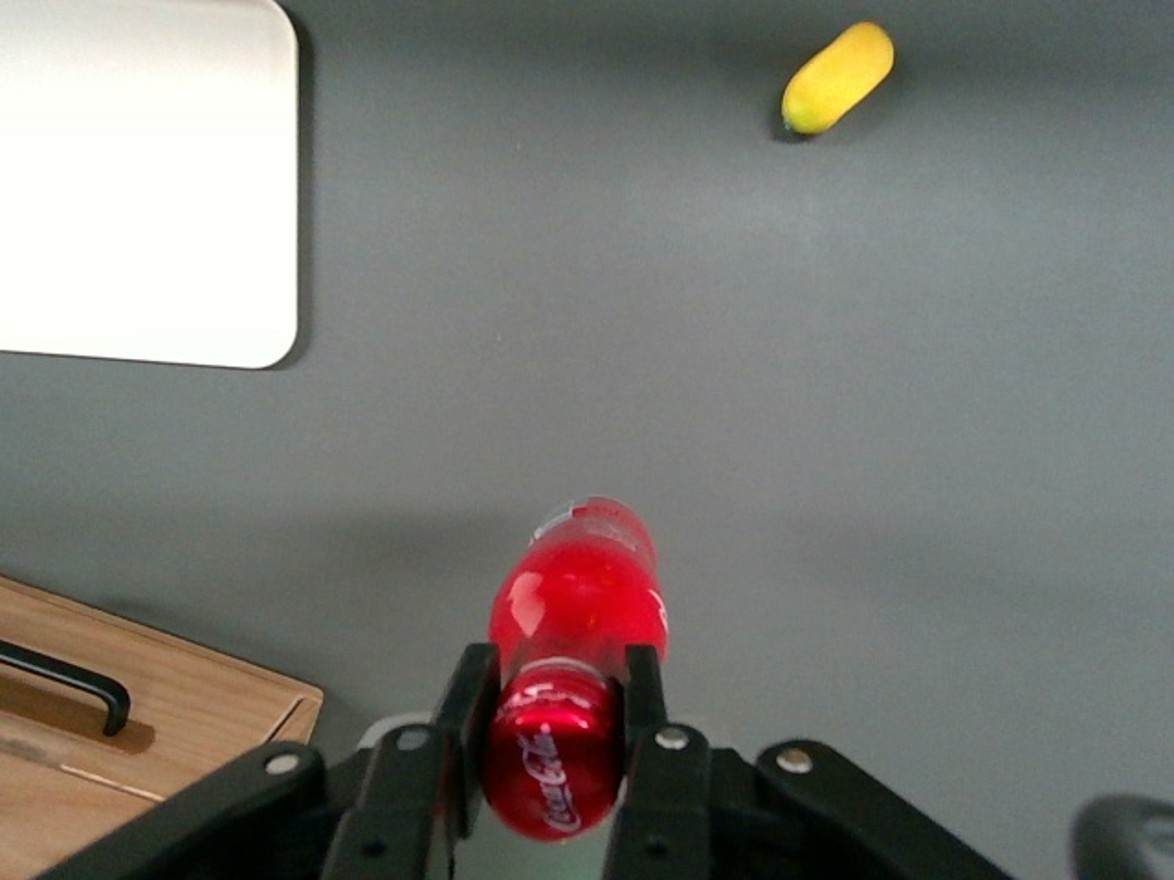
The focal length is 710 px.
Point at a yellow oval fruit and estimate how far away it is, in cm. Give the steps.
Position in the image: (837, 76)
Opposite edges: (814, 55), (857, 105)
Size in the image = √((857 − 814)² + (105 − 55)²) = 66 px
True size ≈ 4.5 cm
Depth = focal length × true size ÷ size in the image = 710 × 4.5 ÷ 66 = 48.4 cm
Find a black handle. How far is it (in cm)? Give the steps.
Position in the image: (110, 732)
Opposite edges: (21, 645), (127, 719)
Size in the image = √((127 − 21)² + (719 − 645)²) = 129 px
True size ≈ 8.3 cm
Depth = focal length × true size ÷ size in the image = 710 × 8.3 ÷ 129 = 45.7 cm
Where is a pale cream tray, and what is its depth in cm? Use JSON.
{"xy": [138, 186], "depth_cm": 52.3}
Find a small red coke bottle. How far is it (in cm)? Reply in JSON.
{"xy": [575, 642], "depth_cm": 15.3}
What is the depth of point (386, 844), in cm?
8.0
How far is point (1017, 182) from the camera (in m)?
0.539
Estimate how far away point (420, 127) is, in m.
0.521
